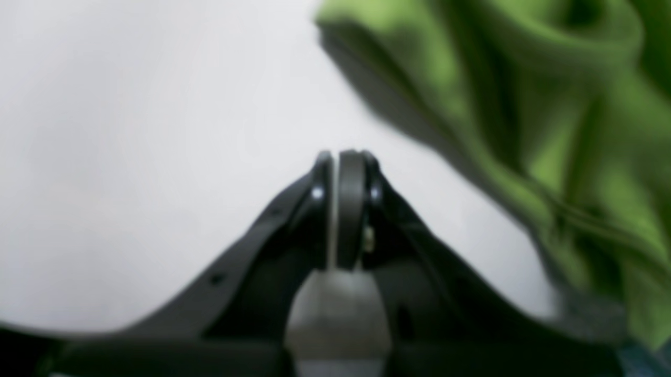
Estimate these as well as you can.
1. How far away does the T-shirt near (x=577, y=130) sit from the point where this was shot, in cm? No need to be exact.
Estimated at 11 cm.
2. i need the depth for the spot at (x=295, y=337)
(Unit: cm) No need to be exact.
Close to 16 cm.
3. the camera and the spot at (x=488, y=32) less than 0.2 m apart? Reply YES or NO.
YES
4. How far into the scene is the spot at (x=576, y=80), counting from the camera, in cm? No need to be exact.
I'd say 10 cm.
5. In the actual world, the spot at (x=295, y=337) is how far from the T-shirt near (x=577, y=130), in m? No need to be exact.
approx 0.17 m
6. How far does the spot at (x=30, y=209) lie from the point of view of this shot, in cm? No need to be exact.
It's about 13 cm away.
